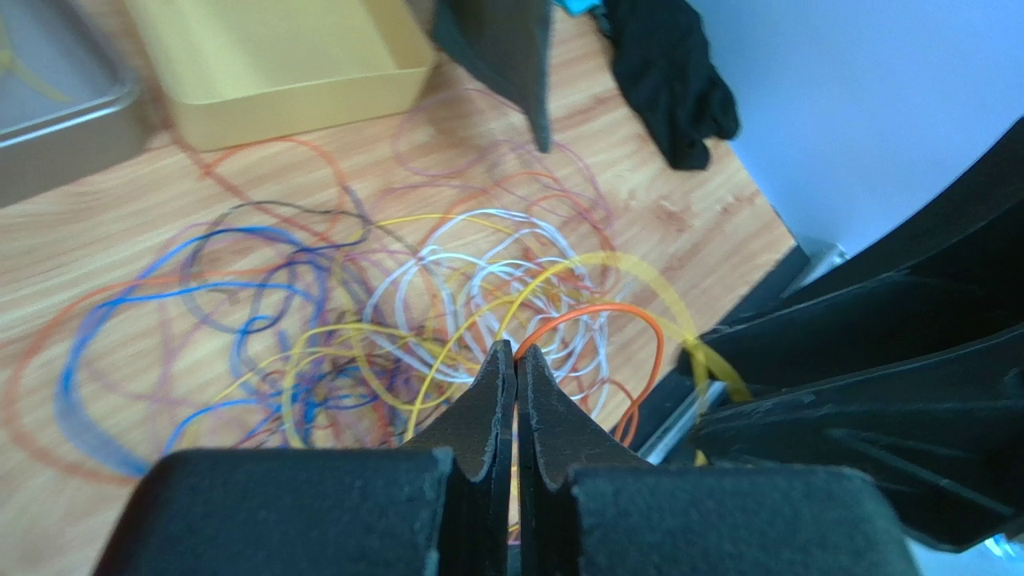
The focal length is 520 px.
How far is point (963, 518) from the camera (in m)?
0.141
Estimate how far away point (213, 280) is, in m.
0.335
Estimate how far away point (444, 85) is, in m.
0.466
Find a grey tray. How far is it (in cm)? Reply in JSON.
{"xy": [69, 134], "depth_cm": 28.4}
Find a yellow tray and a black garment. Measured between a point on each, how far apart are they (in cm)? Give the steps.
Yellow tray: pixel (275, 66), depth ≈ 39.8 cm
Black garment: pixel (674, 86), depth ≈ 58.6 cm
Gap across the image ≈ 36.8 cm
Depth gap = 58.6 - 39.8 = 18.8 cm
Total distance = sqrt(gap across the image^2 + depth gap^2) = sqrt(36.8^2 + 18.8^2) = 41.3 cm
